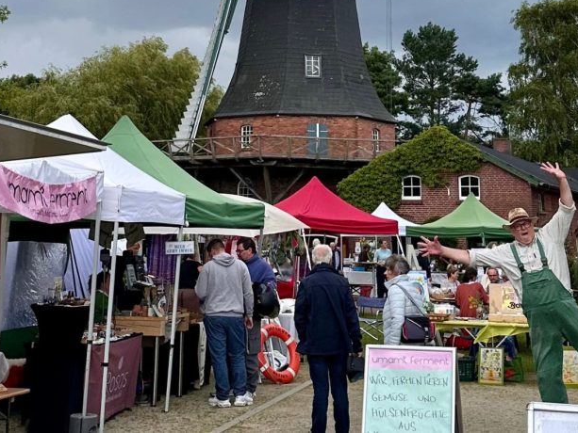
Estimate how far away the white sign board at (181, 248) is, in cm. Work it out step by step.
Opposite edges: (164, 248), (194, 248)
True span ≈ 33.5 cm
Span in pixels = 194 − 164 = 30 px
Focal length ≈ 900 px
Depth = focal length × true span / span in pixels = 900 × 33.5 / 30 = 1005.0 cm
